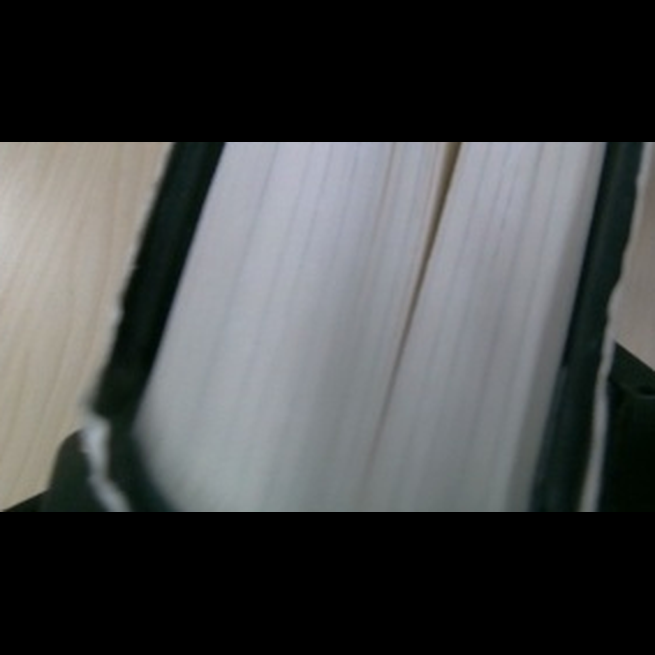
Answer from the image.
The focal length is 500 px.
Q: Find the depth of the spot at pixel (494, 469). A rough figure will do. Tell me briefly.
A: Around 68 mm.
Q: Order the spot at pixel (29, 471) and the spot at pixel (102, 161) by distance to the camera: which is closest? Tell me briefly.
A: The spot at pixel (29, 471).
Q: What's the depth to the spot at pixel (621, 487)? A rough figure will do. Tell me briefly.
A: 72 mm from the camera.
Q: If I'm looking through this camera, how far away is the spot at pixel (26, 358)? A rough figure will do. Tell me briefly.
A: Maybe 281 mm.
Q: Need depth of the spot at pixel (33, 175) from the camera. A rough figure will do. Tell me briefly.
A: I'd estimate 316 mm.
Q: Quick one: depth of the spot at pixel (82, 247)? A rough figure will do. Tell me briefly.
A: It's about 297 mm away.
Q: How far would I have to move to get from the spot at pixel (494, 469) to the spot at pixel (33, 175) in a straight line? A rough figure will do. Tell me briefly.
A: I'd say 343 mm.
